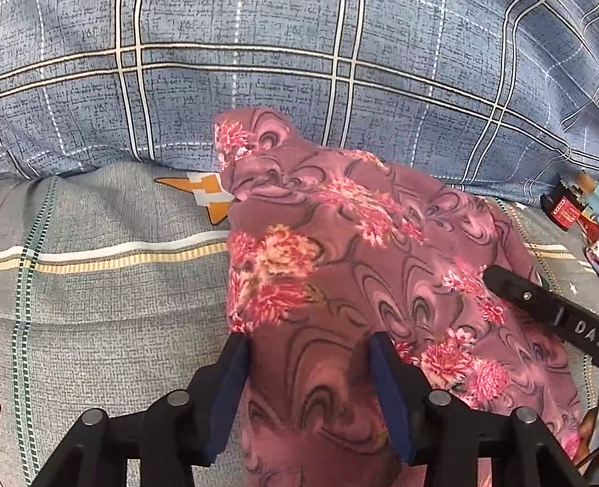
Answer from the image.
Query: How much extra depth does the spot at column 117, row 411 have over the spot at column 307, row 465?
A: 4.6 cm
B: 2.5 cm
C: 8.2 cm
D: 14.7 cm
Result: A
Query: is the spot at column 74, row 248 more distant from the lens than the spot at column 266, row 398
A: No
B: Yes
Result: B
Query: Estimate the camera's range to the spot at column 99, row 53.
A: 75.1 cm
B: 161.6 cm
C: 16.2 cm
D: 34.9 cm
Result: C
Query: Does the spot at column 369, row 346 fall at a range of less than 20 cm from the camera?
A: No
B: Yes
Result: B
Query: Estimate the distance from the camera to the spot at column 257, row 304.
A: 12.5 cm
B: 21.7 cm
C: 7.2 cm
D: 37.8 cm
Result: A
Query: Say how far the spot at column 307, row 465 is from the spot at column 257, row 304.
A: 11.8 cm
B: 6.9 cm
Result: B
